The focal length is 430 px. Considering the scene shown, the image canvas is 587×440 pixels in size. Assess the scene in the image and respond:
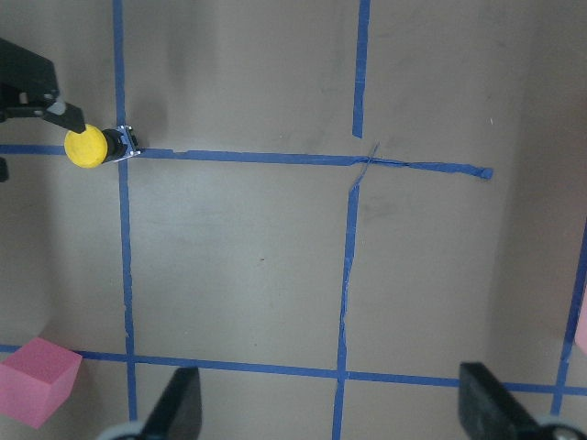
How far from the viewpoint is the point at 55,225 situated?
0.466 metres

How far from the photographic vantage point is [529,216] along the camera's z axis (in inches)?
16.74

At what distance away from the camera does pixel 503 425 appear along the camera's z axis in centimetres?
11.4

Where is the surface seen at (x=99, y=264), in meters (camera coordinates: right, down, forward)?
(-0.216, 0.047, 0.471)

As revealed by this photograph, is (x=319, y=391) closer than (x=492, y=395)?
No

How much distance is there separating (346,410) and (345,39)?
0.395m

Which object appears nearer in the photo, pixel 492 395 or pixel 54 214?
pixel 492 395

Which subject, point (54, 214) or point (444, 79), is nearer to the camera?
point (444, 79)

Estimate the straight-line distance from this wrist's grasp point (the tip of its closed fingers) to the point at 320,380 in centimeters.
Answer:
34.0

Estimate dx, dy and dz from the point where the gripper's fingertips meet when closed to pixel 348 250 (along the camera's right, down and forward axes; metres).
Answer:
(0.044, -0.027, 0.286)

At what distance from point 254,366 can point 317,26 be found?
1.195 feet

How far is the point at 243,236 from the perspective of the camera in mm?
452

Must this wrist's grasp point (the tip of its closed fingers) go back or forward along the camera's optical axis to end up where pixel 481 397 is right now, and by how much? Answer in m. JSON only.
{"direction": "back", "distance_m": 0.032}

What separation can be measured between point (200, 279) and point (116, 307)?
0.104 metres

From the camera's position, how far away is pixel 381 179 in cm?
42.9

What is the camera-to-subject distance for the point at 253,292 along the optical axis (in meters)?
0.463

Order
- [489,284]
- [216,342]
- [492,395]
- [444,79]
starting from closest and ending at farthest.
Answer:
[492,395] → [444,79] → [489,284] → [216,342]

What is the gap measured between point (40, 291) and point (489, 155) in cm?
50.5

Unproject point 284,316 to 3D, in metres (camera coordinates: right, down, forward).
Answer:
(-0.011, 0.104, 0.466)

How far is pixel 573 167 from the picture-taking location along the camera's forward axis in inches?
16.26

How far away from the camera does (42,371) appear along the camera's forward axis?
0.448 metres

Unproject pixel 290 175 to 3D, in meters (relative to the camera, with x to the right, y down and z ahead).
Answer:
(-0.005, -0.047, 0.436)

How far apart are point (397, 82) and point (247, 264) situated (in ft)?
0.787

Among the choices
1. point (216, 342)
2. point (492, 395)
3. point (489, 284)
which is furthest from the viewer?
point (216, 342)

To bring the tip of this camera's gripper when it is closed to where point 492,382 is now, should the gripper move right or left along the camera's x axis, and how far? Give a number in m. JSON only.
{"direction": "right", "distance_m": 0.047}

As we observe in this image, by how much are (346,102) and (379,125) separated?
40 mm

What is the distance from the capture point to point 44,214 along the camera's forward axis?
464mm
